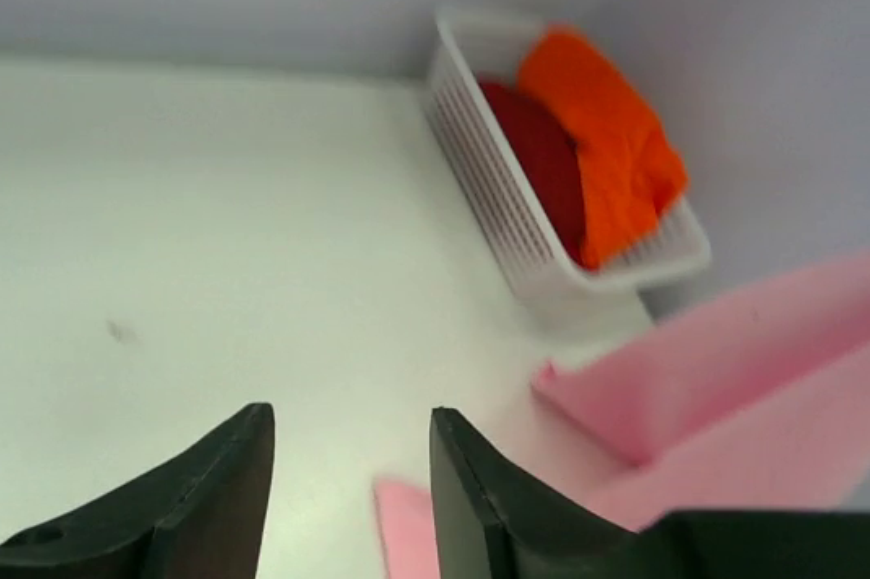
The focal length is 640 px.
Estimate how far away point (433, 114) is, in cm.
73.1
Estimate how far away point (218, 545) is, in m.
0.104
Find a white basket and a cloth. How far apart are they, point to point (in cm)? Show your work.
White basket: at (482, 43), depth ≈ 72.4 cm
Cloth: at (633, 174), depth ≈ 70.4 cm
Gap across the image ≈ 22.7 cm
Depth gap = 72.4 − 70.4 = 2.0 cm
Straight-line distance = √(gap across the image² + depth gap²) = √(22.7² + 2.0²) = 22.8 cm
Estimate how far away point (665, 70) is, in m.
0.770
